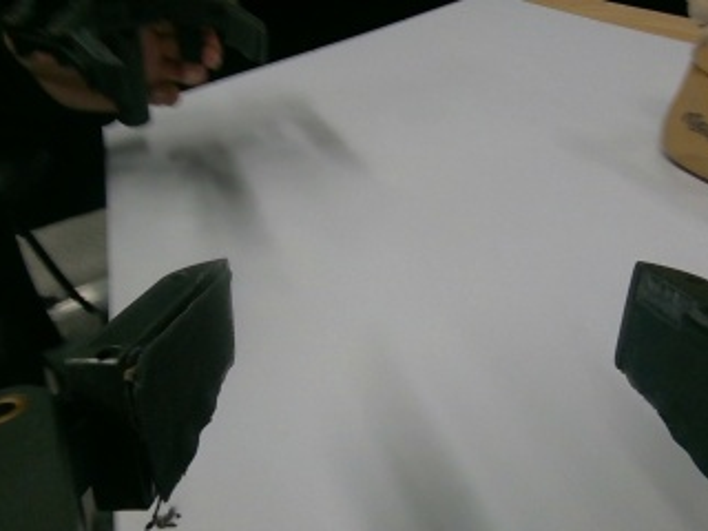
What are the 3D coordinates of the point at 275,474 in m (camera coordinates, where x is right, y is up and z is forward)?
(-0.032, -0.085, 0.197)

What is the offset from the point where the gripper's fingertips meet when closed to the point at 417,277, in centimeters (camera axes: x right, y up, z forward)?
(2.0, 0.0, 15.0)

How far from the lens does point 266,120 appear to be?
1.506 feet

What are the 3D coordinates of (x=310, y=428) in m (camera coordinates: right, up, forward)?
(-0.018, -0.070, 0.209)

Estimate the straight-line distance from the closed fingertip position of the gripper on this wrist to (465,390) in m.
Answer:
0.11

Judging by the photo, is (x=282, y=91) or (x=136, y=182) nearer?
(x=136, y=182)

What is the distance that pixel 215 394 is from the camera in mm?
87

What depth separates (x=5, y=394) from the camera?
65 mm

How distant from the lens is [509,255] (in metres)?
0.26

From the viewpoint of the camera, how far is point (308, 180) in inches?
14.29

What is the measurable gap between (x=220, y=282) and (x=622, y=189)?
26.8 centimetres

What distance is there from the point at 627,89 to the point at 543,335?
25.6 cm

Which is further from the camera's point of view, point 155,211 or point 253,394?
point 155,211

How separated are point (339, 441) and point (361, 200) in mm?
174

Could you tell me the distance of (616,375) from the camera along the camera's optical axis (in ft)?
0.64

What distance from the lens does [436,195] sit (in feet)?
1.02

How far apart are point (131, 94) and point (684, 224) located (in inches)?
13.19

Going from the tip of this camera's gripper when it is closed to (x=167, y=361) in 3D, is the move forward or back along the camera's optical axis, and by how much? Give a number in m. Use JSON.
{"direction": "back", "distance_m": 0.041}

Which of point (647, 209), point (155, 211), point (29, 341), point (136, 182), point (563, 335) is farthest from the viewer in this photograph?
point (136, 182)

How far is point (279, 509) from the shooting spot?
186 millimetres

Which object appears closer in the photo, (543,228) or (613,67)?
(543,228)

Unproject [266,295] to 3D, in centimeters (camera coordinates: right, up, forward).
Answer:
(-4.9, -1.7, 27.8)

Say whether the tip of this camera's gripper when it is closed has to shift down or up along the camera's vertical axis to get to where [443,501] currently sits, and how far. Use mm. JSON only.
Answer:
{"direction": "down", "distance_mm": 80}

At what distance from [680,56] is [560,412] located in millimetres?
358

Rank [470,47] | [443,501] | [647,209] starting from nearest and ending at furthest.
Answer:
[443,501], [647,209], [470,47]

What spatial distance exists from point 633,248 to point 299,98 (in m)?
0.35

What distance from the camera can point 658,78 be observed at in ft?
1.20
